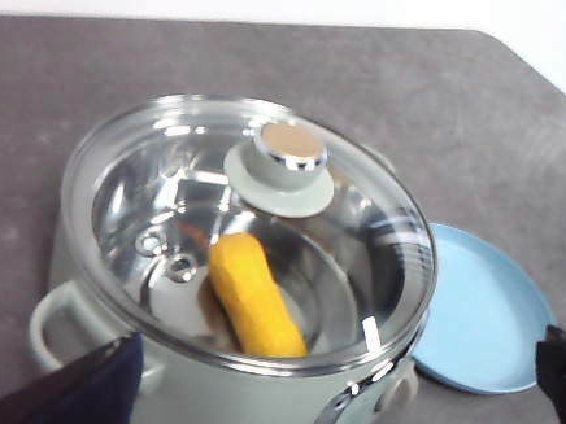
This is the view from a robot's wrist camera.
closer to viewer the closed lid at (278, 167) vs the spot at pixel (519, 366) - The closed lid at (278, 167)
distance from the spot at pixel (506, 191) to the closed lid at (278, 167) - 0.497 metres
larger camera distance the spot at pixel (236, 110) or the spot at pixel (506, 191) - The spot at pixel (506, 191)
the spot at pixel (412, 29) range from camera - 1.045 metres
the spot at pixel (321, 390) depth (from camera) - 0.314 metres
